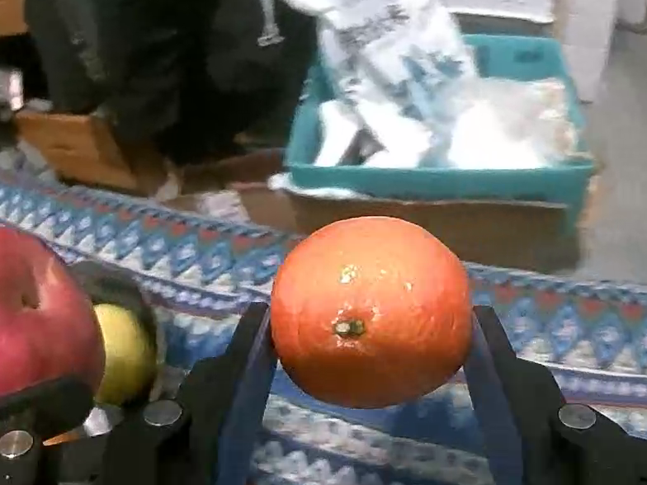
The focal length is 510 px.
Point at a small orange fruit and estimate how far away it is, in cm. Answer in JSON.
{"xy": [369, 299], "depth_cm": 9.4}
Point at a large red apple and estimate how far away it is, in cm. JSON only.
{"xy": [7, 322], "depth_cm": 12.3}
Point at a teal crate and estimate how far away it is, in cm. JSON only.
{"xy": [502, 54], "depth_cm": 70.8}
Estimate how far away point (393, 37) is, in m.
0.608
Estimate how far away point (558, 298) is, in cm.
38.2
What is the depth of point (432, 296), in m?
0.095
